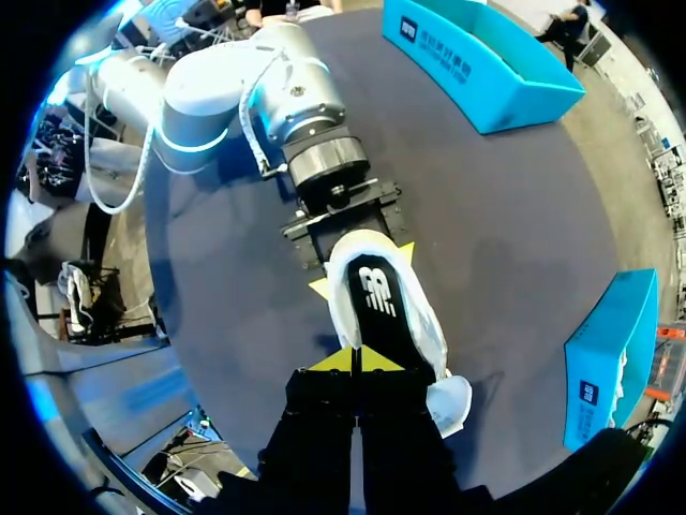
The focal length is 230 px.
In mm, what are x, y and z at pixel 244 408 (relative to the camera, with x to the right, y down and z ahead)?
(-178, 228, 270)

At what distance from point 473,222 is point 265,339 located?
332 mm

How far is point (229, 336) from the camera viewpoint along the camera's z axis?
0.918 feet

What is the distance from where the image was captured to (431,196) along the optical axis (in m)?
0.29

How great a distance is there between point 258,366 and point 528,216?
47.5 cm

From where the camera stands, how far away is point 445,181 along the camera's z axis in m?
0.29

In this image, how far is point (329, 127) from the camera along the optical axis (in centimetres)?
20.3

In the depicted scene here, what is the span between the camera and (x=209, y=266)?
0.29 meters

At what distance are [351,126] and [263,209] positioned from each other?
18.3 cm

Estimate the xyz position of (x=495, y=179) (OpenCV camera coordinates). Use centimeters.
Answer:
(21.7, -13.2, 29.0)

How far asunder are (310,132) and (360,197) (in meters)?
0.09

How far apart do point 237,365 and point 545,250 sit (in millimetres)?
519

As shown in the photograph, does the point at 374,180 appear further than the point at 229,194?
No

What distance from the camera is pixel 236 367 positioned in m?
0.28

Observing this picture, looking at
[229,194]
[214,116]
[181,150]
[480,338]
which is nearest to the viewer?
[214,116]

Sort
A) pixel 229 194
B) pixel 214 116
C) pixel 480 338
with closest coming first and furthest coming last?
pixel 214 116 → pixel 480 338 → pixel 229 194

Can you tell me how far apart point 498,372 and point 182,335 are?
512 mm

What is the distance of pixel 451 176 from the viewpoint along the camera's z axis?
292 mm

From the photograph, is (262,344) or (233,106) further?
(262,344)

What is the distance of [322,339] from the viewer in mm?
278

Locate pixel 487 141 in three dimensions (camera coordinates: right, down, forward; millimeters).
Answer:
(219, -208, 296)

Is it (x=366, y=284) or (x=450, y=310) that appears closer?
(x=366, y=284)

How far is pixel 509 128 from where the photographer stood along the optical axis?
290 mm
